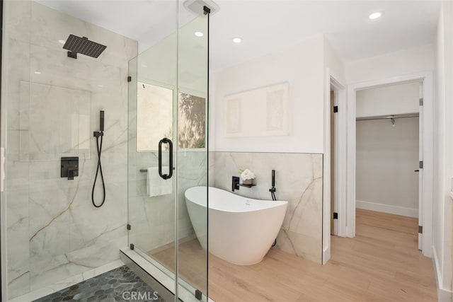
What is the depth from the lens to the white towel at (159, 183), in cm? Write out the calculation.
Opposite edges: (156, 166), (156, 196)
Actual span across the line of sight ≈ 26.7 cm
Span in the image = 196 − 166 = 30 px
Focal length ≈ 220 px
Depth = focal length × actual span / span in the image = 220 × 26.7 / 30 = 195.8 cm
